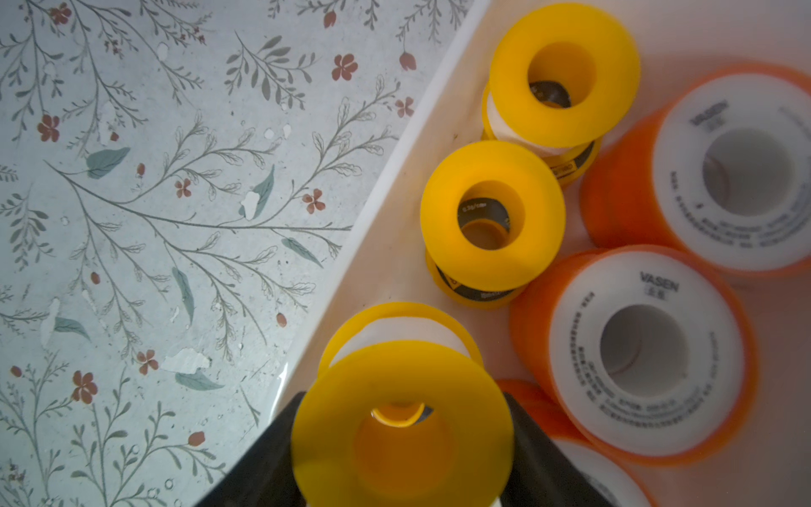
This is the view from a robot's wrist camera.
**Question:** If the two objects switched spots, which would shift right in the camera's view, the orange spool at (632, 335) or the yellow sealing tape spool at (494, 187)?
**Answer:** the yellow sealing tape spool

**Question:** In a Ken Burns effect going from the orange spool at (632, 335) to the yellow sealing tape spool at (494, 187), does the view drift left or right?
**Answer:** left

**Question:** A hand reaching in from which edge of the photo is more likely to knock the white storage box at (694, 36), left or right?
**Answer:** right

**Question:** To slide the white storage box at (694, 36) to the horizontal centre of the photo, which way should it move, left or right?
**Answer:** left

